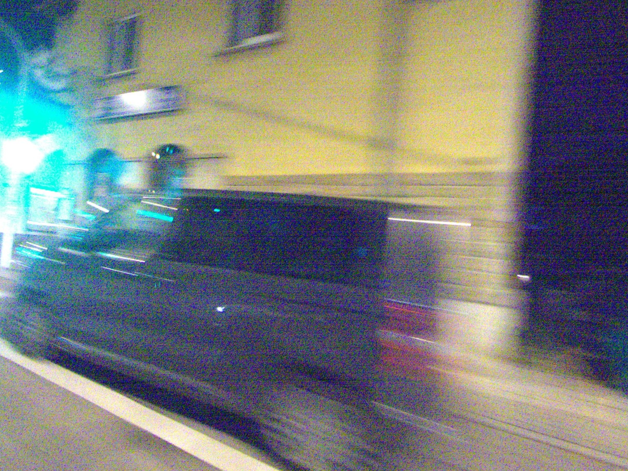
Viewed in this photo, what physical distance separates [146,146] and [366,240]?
8016 millimetres

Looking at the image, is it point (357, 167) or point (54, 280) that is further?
point (357, 167)

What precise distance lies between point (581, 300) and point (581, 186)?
38.4 m

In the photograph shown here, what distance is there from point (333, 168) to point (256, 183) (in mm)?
1597

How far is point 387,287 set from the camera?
7.87 feet

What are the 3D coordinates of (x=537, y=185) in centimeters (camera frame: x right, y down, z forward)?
(2843, -609, 5072)

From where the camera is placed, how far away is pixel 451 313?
266cm

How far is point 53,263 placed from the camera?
3783 mm

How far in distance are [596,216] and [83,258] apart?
49381 mm

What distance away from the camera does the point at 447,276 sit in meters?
2.59

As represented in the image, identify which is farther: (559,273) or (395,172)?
(559,273)

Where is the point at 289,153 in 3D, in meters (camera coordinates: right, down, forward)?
(-0.47, -1.47, 7.23)

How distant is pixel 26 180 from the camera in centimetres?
2054

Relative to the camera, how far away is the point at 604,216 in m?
41.2

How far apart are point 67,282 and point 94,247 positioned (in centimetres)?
42

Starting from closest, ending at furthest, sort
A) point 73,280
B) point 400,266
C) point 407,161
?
point 400,266 → point 73,280 → point 407,161

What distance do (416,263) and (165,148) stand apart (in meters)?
8.04

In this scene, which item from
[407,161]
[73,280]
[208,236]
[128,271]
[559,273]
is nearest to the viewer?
[208,236]

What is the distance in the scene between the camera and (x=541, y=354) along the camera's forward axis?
22.8 ft

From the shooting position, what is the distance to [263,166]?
7.42 metres

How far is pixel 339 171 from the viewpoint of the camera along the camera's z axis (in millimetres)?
6714

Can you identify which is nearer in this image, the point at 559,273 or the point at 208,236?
the point at 208,236

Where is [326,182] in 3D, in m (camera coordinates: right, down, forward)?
(0.21, -0.88, 6.76)
